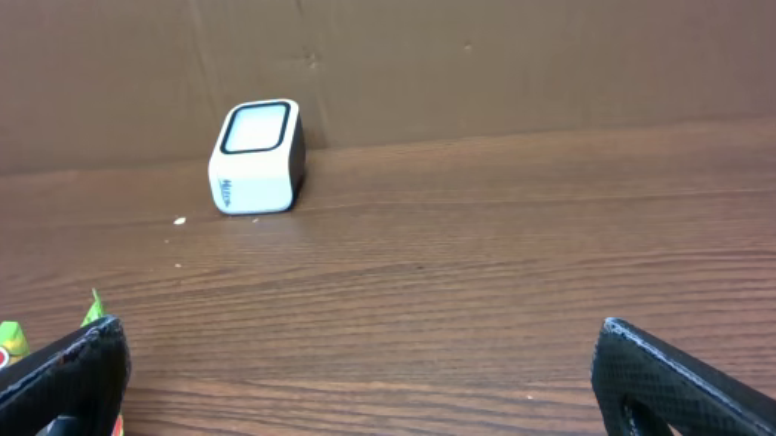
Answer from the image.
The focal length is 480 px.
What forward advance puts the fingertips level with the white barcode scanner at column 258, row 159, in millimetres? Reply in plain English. The gripper's remaining advance to be level with the white barcode scanner at column 258, row 159 is 387 millimetres.
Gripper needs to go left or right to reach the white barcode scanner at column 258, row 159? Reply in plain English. To bring the tool in line with the white barcode scanner at column 258, row 159, nudge it left.
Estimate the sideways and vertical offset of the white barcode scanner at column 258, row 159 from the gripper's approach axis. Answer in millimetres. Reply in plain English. To line the gripper up with the white barcode scanner at column 258, row 159 in its own frame, it should move 105 millimetres left and 130 millimetres down.
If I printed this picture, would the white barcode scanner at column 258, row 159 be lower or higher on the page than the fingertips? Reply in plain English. The white barcode scanner at column 258, row 159 is higher in the picture.
